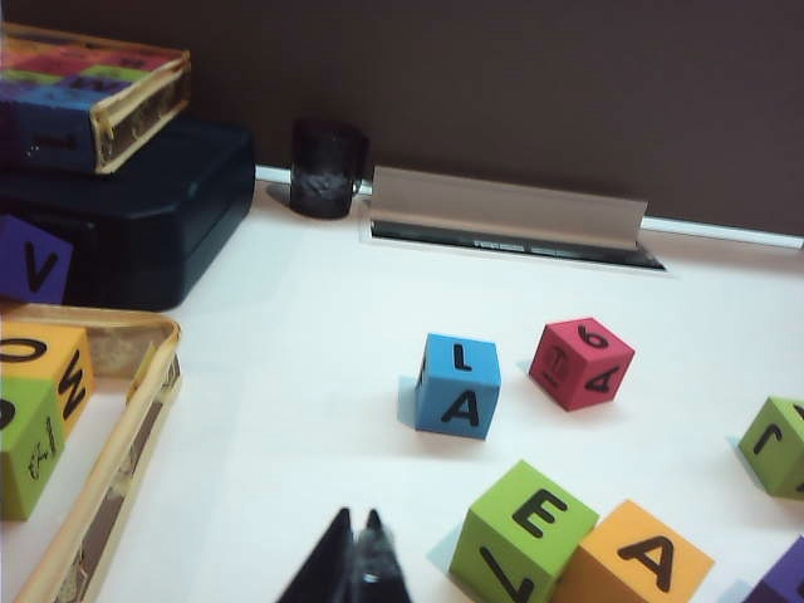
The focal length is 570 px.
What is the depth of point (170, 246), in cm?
44.0
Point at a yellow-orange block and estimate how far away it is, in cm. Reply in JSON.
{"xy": [632, 559], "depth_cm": 27.4}
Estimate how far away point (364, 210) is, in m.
0.724
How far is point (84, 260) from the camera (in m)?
0.414
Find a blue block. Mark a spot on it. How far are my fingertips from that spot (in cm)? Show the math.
Where the fingertips would meet: at (357, 531), depth ≈ 9.5 cm
Blue block: at (459, 377), depth ≈ 37.4 cm
Ahead = object depth - fingertip depth = 37.4 - 9.5 = 27.9 cm
Right of the fingertips ≈ 4.0 cm
Down from the fingertips ≈ 1.1 cm
Distance = √(ahead² + right² + down²) = √(27.9² + 4.0² + 1.1²) = 28.2 cm
